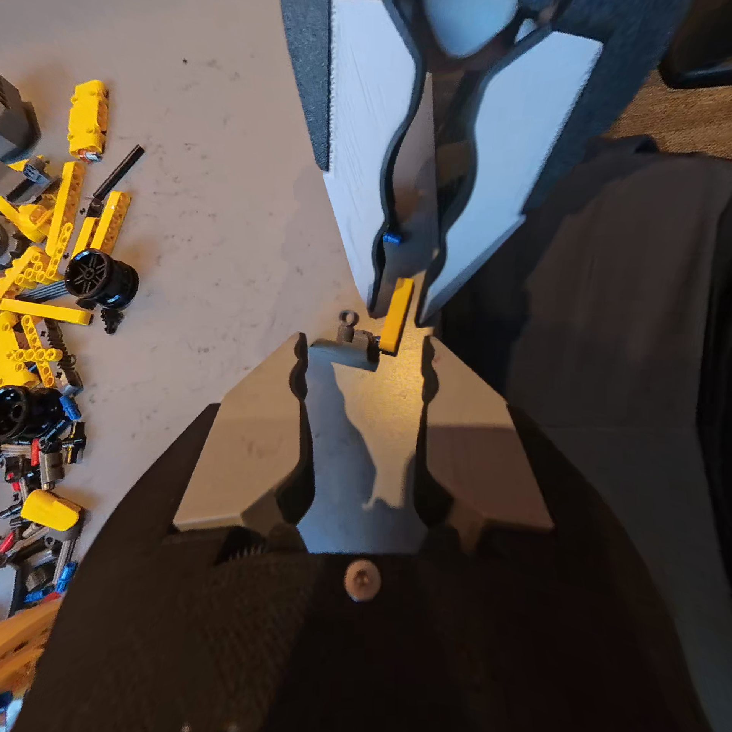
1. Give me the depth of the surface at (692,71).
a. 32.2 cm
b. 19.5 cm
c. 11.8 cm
b.
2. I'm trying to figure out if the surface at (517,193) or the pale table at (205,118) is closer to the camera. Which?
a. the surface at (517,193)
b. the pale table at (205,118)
a.
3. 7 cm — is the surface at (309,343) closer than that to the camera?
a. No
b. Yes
a.
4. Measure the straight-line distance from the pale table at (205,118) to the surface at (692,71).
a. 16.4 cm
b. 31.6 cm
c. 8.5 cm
b.
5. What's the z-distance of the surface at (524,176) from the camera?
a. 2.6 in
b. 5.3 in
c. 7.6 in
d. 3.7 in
d.
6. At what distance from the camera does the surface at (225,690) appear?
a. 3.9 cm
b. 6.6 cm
a.
